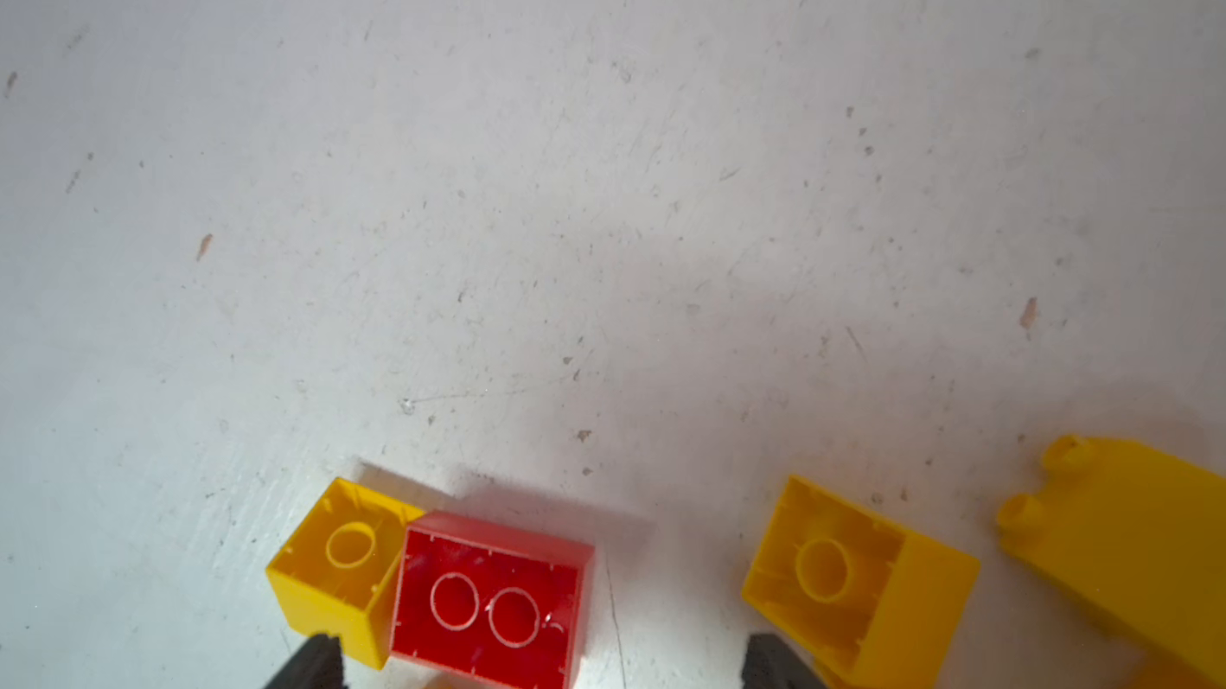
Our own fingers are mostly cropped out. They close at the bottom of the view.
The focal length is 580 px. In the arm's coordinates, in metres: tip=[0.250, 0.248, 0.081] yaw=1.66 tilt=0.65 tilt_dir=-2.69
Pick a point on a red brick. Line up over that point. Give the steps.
Red brick: pixel (492, 606)
Spot straight below the gripper: (579, 588)
Gap right in the image ≈ -0.022 m
Gap up in the image ≈ -0.005 m
Image right, in the arm's axes = (cos(yaw), sin(yaw)) = (cos(1.66), sin(1.66)) = (-0.089, 0.996)
Image up, in the arm's axes = (-sin(yaw), cos(yaw)) = (-0.996, -0.089)
Move = gap right × image right + gap up × image up = -0.022 × (-0.089, 0.996) + (-0.005) × (-0.996, -0.089) = (0.007, -0.021) m
Target = tip + move = (0.250, 0.248) + (0.007, -0.021) = (0.257, 0.227) m
Distance to move = √(0.007² + (-0.021)²) = 0.022 m
Lined up before the move (within 0.02 m)? 0.022 ≥ 0.02, so no
